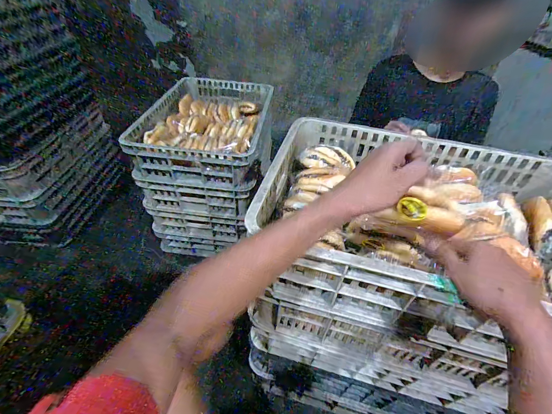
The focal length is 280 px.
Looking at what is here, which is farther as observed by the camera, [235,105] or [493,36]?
[235,105]

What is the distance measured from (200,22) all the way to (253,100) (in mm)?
367

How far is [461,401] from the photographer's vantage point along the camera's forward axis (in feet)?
1.917

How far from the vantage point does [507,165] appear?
619 millimetres

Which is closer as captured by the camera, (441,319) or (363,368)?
(441,319)

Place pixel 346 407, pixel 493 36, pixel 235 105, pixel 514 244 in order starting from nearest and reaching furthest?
pixel 514 244, pixel 346 407, pixel 493 36, pixel 235 105

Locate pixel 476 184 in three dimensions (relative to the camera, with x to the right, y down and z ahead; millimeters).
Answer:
(460, -52, 631)

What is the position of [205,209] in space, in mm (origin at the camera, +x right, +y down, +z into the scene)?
(-255, 7, 990)

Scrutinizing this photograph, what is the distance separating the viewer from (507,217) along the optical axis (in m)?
0.547

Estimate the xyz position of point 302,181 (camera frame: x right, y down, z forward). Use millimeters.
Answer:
(55, -54, 572)

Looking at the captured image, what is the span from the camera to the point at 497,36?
0.808 m

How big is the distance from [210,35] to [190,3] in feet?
0.411

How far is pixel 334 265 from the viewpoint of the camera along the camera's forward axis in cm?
39.2

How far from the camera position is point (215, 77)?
4.093 feet

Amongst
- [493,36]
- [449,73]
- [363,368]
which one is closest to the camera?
[363,368]

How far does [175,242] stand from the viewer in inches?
44.57

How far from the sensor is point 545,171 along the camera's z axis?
0.594 m

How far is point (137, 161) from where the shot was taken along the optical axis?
0.863 metres

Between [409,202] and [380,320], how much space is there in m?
0.210

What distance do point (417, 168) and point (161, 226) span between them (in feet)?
3.195

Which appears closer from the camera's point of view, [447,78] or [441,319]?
[441,319]

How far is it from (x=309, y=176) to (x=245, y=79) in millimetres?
915

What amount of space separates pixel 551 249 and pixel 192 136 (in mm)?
999
